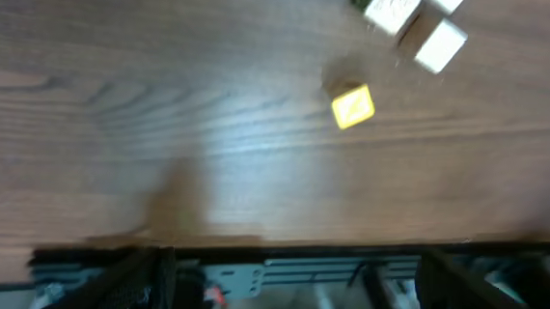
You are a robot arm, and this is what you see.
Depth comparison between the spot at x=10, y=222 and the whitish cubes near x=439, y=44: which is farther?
the spot at x=10, y=222
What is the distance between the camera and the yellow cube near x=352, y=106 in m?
0.253 meters
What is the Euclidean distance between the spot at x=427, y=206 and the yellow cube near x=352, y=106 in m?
0.215 meters
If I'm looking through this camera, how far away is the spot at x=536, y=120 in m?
0.331 meters
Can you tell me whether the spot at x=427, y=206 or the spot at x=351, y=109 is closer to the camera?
the spot at x=351, y=109
